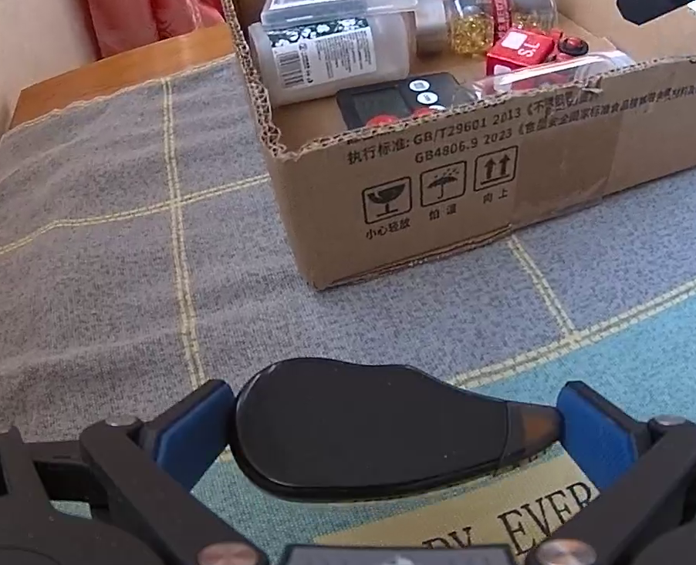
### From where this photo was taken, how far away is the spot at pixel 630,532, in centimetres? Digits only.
6.3

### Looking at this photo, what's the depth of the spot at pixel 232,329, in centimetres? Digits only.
24.6

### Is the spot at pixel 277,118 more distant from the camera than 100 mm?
Yes.

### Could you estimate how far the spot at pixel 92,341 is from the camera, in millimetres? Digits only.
246

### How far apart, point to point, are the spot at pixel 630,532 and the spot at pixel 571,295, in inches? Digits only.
7.5

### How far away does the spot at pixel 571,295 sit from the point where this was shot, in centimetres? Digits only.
24.2

